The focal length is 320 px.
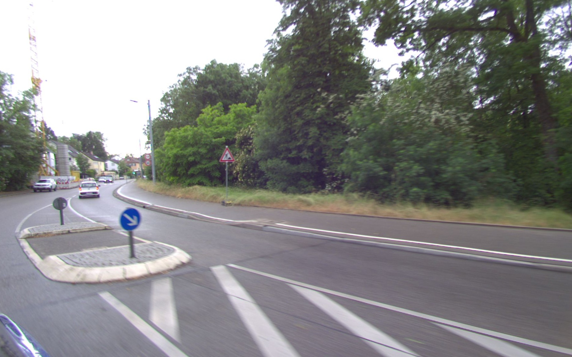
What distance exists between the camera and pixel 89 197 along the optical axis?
89.1 feet

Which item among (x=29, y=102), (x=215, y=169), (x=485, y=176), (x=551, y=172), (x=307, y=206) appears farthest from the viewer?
(x=29, y=102)

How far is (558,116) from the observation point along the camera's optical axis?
18303 millimetres

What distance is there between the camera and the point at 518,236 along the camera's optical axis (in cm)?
755

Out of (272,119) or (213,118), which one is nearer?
(272,119)

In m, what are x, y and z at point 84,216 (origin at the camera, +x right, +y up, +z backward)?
(-10.06, -1.81, -15.76)

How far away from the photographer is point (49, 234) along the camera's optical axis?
923cm

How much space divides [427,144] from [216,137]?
55.3 feet

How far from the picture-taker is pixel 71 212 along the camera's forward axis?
701 inches

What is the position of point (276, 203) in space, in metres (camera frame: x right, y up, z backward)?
(-0.45, -1.15, -14.86)

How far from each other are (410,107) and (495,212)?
6103mm

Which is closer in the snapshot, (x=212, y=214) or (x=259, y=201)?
(x=212, y=214)

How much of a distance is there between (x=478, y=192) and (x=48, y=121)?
196ft

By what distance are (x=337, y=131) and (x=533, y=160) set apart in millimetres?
10366

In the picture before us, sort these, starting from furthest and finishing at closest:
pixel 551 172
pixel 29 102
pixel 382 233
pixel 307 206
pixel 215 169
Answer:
pixel 29 102, pixel 215 169, pixel 551 172, pixel 307 206, pixel 382 233

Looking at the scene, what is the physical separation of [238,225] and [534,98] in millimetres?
17389

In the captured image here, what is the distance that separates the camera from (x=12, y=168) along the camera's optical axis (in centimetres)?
3946

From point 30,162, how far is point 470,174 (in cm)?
4956

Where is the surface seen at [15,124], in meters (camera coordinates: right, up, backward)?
(-29.68, 5.79, -34.62)

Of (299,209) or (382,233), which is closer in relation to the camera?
(382,233)

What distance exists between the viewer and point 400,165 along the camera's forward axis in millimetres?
14761

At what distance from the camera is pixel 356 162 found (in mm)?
14175

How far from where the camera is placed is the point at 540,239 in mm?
7168
